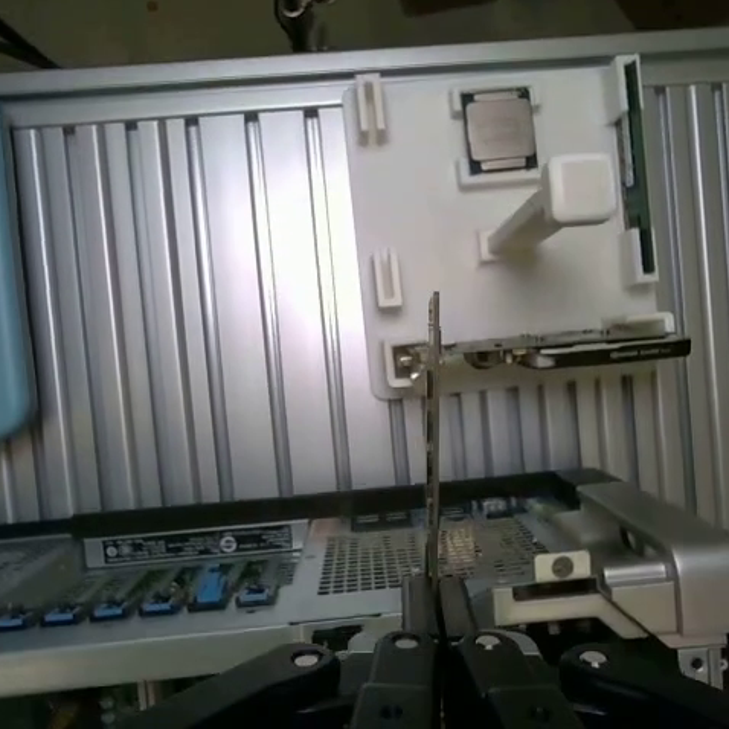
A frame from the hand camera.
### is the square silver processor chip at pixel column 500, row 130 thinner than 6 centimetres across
yes

